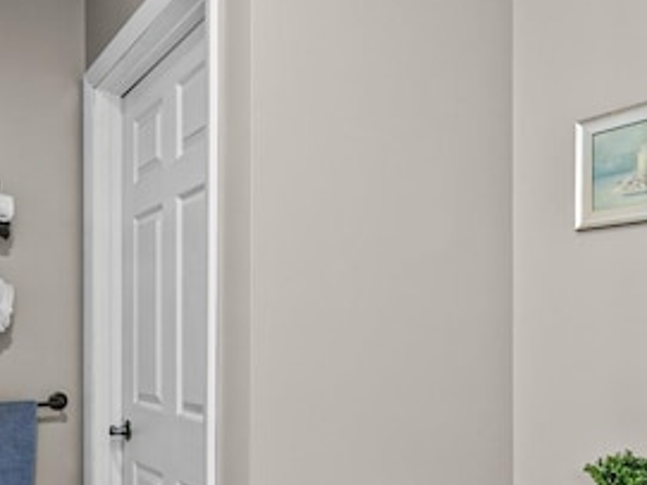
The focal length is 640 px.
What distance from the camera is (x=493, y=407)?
1.61 meters

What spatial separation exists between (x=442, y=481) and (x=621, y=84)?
1021 mm

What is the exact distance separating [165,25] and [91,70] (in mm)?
489

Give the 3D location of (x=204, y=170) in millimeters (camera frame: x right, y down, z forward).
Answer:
(-286, -158, 1614)

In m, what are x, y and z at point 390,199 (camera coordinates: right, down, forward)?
(0.15, -0.08, 1.48)

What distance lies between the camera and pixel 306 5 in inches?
55.1

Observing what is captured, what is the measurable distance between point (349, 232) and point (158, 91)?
839 millimetres

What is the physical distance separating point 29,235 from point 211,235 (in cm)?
95

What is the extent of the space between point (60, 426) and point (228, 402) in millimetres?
999

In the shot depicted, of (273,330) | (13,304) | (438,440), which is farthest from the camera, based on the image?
(13,304)

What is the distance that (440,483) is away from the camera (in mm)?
1466

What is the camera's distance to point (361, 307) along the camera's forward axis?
139 cm

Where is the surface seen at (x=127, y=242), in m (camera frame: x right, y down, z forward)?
(-0.60, 0.02, 2.04)

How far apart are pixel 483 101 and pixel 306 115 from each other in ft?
1.89

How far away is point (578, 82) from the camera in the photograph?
1.65 metres

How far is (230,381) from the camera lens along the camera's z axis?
1.28m

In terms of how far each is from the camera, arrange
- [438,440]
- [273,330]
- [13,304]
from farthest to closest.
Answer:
[13,304] > [438,440] > [273,330]

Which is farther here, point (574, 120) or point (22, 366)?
point (22, 366)

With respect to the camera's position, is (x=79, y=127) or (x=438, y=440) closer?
(x=438, y=440)

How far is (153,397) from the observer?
5.90 feet

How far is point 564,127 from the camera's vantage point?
5.43 feet

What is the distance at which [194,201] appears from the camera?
5.48 ft

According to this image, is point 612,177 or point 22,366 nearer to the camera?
point 612,177
